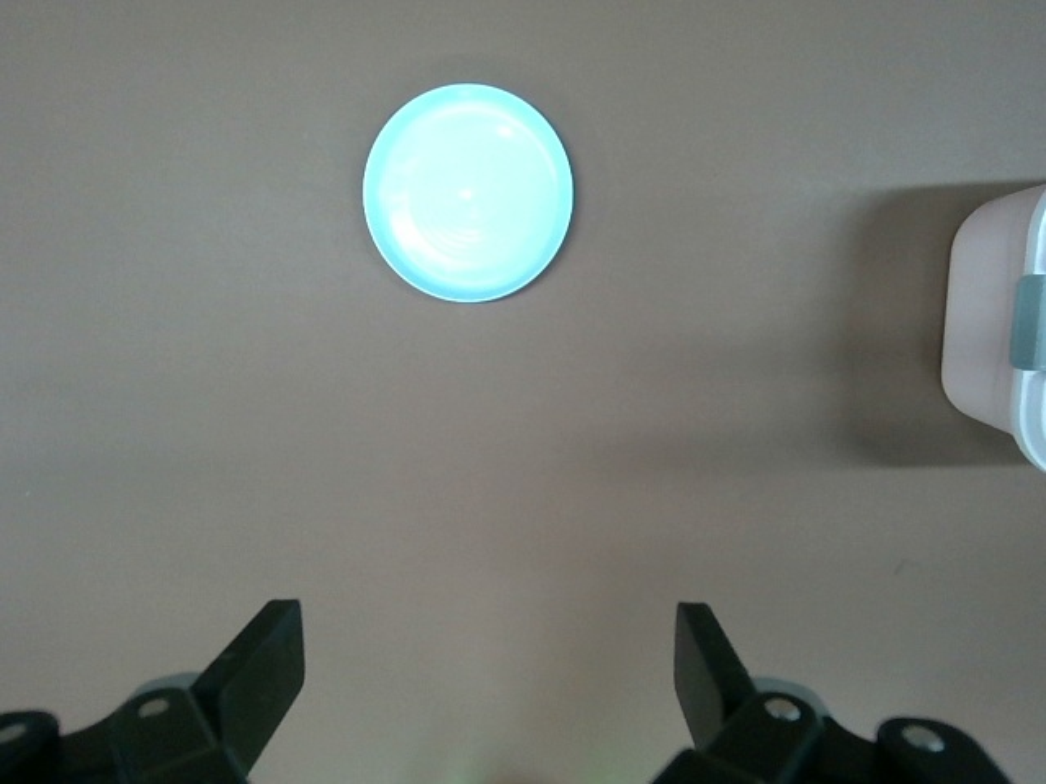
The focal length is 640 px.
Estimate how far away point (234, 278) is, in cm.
59.3
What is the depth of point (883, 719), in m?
0.65
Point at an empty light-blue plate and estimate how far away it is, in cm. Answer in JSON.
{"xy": [466, 191], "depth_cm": 56.8}
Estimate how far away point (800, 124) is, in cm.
55.2
